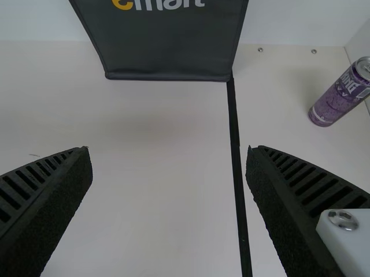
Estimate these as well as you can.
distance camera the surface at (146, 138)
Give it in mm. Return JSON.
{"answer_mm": 476}

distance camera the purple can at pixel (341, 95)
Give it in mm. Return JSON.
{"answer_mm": 407}

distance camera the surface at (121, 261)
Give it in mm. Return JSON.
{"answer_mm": 381}

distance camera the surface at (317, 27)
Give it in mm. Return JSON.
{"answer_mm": 554}

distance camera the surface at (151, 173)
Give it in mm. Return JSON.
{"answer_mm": 445}

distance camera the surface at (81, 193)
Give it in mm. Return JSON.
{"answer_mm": 102}

